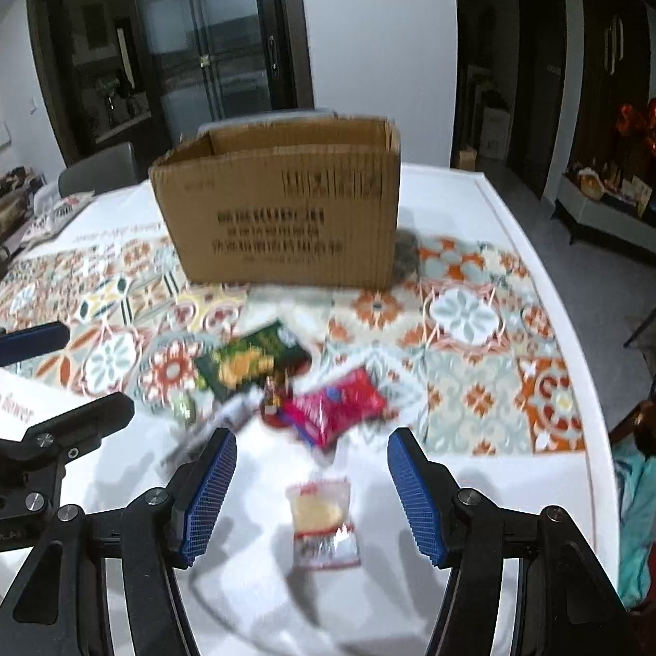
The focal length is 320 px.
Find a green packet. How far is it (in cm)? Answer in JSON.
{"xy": [252, 360], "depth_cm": 25.8}
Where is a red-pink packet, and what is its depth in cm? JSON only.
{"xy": [333, 405], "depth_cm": 22.1}
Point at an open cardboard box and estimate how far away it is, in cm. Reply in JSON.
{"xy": [287, 207], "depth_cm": 26.2}
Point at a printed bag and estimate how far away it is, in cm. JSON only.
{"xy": [57, 212], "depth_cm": 58.2}
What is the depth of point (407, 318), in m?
0.302
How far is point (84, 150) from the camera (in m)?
1.377
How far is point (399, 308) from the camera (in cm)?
31.0
